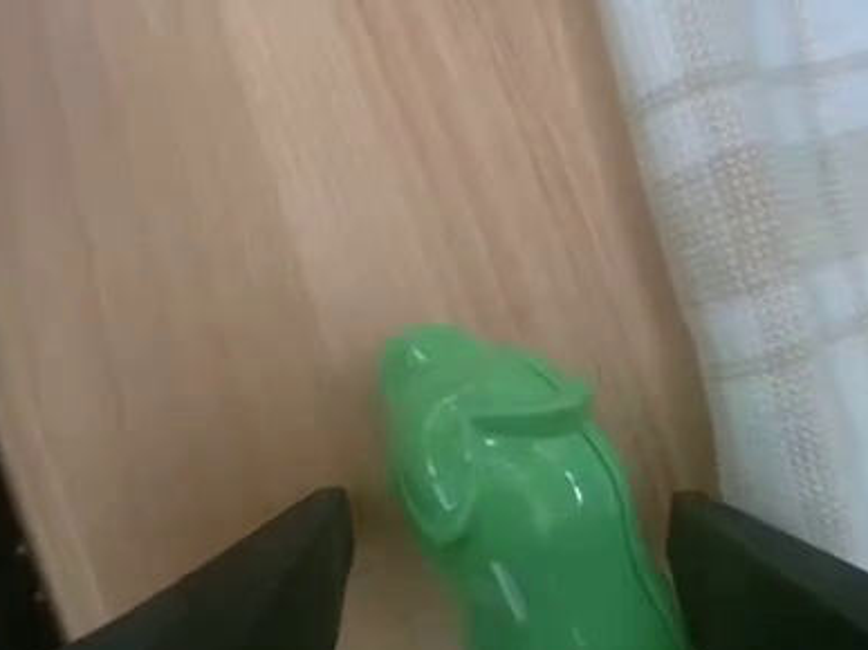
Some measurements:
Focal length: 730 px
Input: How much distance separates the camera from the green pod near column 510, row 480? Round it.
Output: 10 centimeters.
